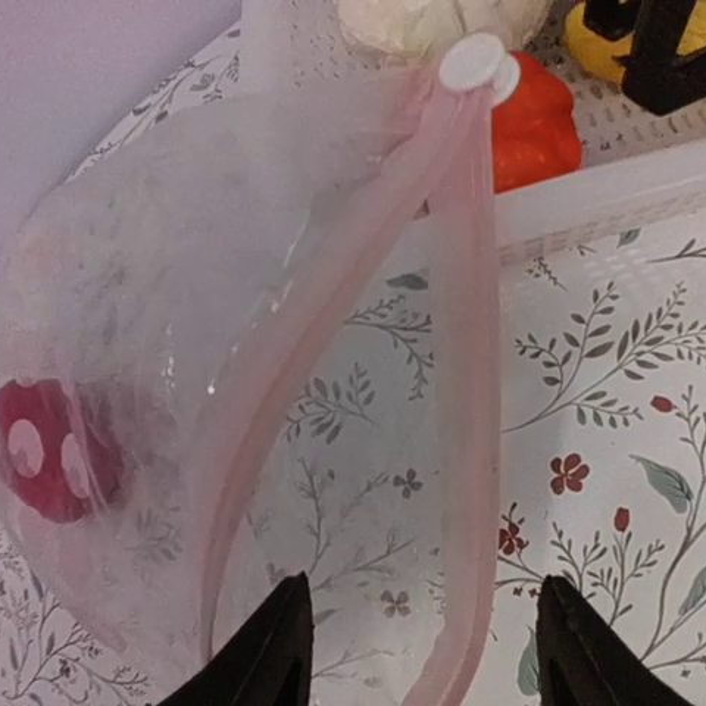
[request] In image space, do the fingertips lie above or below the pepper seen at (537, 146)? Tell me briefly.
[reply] The fingertips appear below the pepper seen at (537, 146) in the image.
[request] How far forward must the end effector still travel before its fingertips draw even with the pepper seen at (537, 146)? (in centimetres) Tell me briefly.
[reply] Roughly 12.1 cm ahead of the tips.
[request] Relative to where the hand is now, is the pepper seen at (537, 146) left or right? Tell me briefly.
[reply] Easy: right.
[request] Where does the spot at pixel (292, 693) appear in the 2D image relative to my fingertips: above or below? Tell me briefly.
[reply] In the 2D image, the spot at pixel (292, 693) is below the fingertips.
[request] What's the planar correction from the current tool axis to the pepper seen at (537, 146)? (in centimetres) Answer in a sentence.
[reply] Move 4.0 cm right and 8.0 cm up.
